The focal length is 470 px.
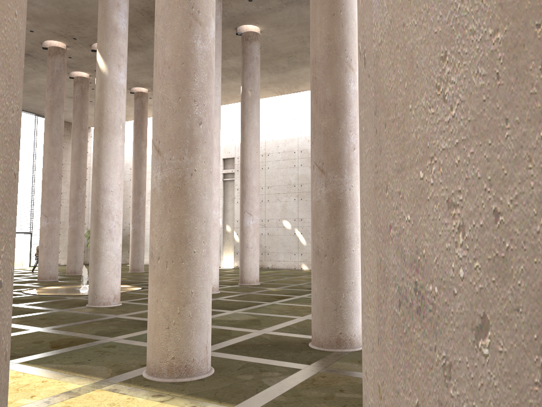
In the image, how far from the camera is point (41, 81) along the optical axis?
2601 cm

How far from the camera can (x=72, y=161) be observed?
79.4 ft

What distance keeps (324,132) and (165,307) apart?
3.65m

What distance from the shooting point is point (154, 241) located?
5.79 meters

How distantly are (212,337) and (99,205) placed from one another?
5.77 meters

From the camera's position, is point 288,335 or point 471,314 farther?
point 288,335

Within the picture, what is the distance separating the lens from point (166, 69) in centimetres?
589

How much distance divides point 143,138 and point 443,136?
89.0 ft

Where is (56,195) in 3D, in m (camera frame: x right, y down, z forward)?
(-9.33, -0.36, 20.40)

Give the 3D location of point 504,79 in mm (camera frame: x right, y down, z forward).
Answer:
(526, -278, 1056)

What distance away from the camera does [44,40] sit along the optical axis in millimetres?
20695

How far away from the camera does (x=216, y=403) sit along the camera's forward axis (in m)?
4.78

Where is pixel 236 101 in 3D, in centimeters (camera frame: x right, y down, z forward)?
(-218, -641, 2952)

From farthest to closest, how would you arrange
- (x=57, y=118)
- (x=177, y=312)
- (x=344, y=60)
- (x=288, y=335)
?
(x=57, y=118) → (x=288, y=335) → (x=344, y=60) → (x=177, y=312)

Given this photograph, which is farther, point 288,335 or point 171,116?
point 288,335

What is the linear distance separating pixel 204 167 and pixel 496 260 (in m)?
5.09

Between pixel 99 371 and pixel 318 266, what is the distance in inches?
135

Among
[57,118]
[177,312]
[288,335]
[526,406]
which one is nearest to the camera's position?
[526,406]

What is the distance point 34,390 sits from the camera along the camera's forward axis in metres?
5.17

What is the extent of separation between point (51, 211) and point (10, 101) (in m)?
20.5

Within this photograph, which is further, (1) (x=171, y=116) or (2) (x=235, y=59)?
(2) (x=235, y=59)

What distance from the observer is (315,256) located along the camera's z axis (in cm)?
743

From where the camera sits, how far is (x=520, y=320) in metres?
1.01
